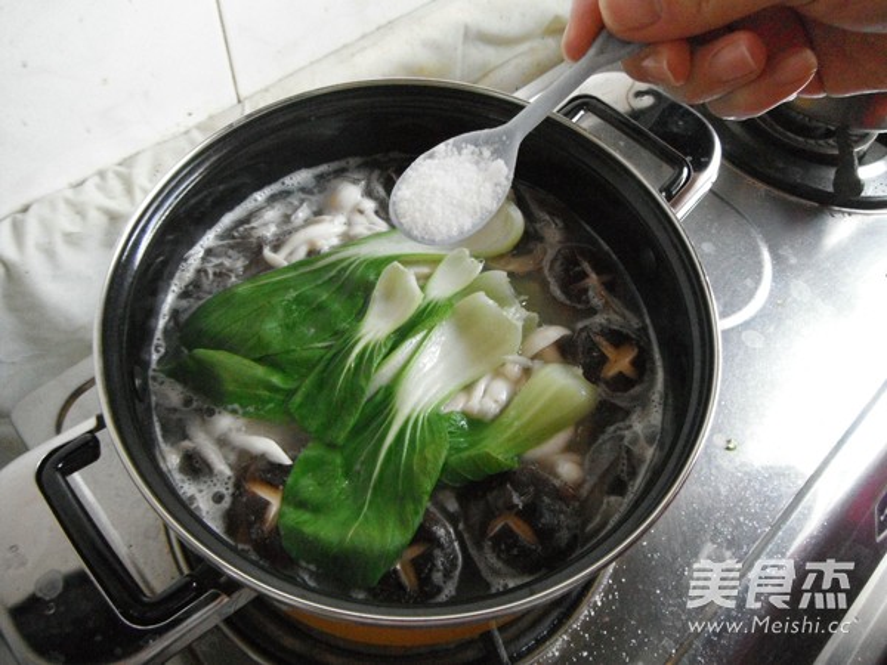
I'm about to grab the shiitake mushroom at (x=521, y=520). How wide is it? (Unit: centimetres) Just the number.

4.2

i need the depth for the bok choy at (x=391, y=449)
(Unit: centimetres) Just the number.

41.9

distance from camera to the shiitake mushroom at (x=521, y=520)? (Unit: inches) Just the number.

16.2

